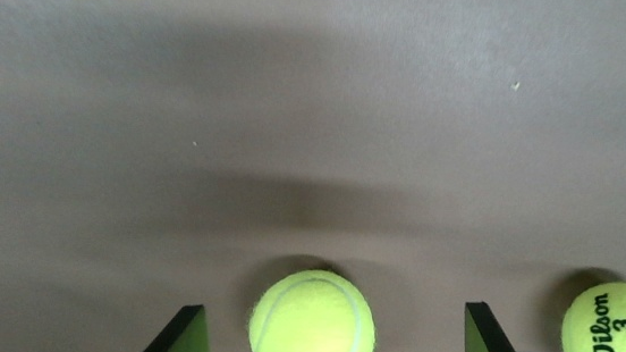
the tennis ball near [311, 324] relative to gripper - Left by 1.5 cm, down by 3.0 cm, forward by 4.8 cm
